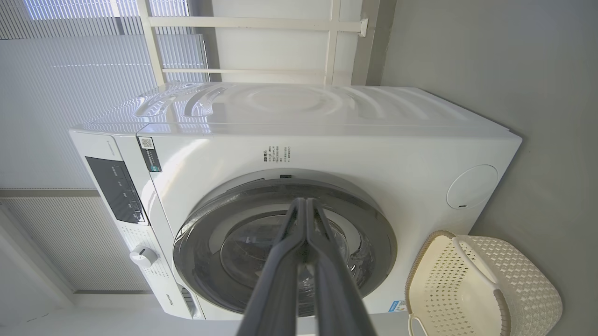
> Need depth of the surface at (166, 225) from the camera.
About 17.7 in.
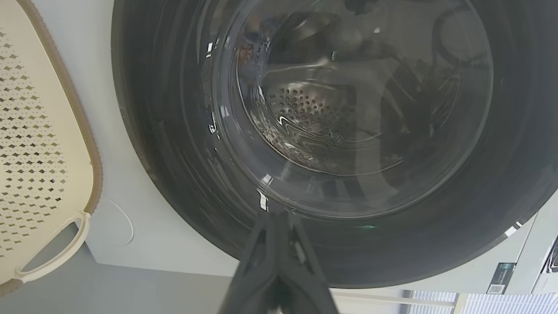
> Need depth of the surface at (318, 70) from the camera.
About 14.6 in.
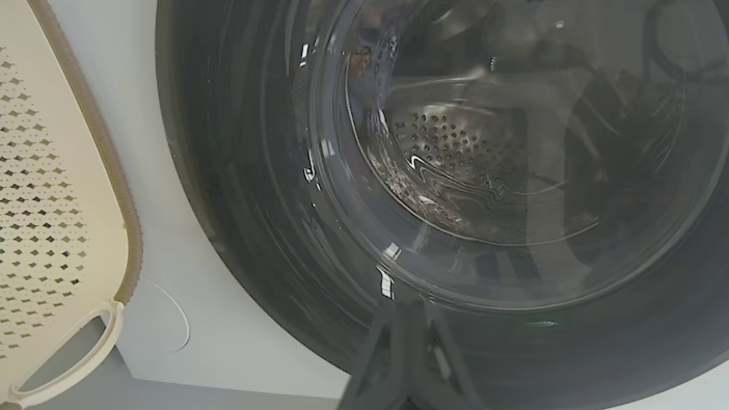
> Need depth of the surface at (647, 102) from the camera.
About 12.9 in.
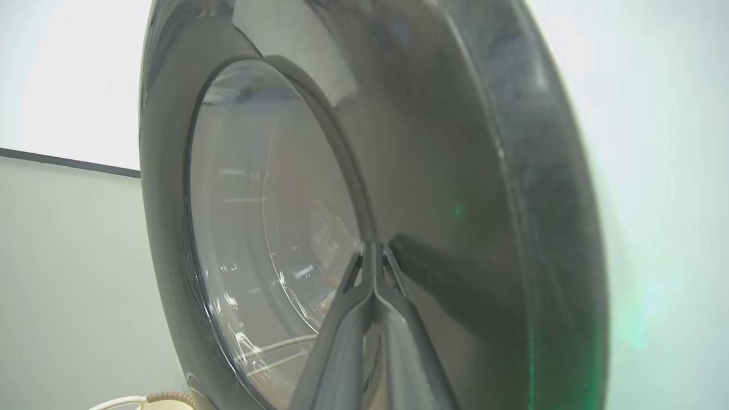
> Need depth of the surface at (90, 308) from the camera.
About 24.3 in.
